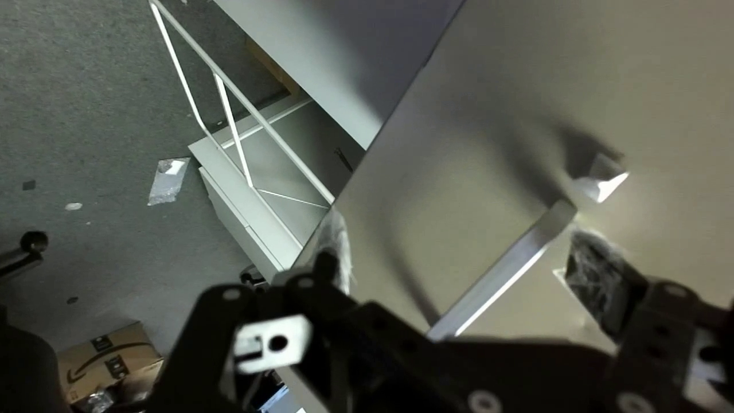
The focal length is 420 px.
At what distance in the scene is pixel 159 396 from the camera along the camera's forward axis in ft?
0.249

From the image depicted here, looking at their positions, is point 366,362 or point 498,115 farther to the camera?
point 498,115

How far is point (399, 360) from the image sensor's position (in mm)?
80

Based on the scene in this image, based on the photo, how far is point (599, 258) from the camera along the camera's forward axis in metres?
0.140

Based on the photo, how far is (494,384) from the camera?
0.072m

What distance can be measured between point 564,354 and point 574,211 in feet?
0.419

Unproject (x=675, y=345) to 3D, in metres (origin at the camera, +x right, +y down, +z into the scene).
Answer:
(0.063, 0.029, 0.086)

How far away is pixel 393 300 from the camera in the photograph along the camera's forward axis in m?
0.309

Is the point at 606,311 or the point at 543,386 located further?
the point at 606,311

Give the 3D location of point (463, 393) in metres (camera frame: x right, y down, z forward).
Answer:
(0.015, 0.031, 0.070)

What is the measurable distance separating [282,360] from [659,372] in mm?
87

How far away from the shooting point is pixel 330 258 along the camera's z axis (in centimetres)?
13.1

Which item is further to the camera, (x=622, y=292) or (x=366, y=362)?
(x=622, y=292)

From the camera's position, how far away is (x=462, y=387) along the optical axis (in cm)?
7.1

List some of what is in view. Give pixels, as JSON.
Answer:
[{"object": "handle", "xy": [504, 269]}]

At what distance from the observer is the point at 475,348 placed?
9.5 cm

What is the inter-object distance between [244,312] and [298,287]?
1.6cm
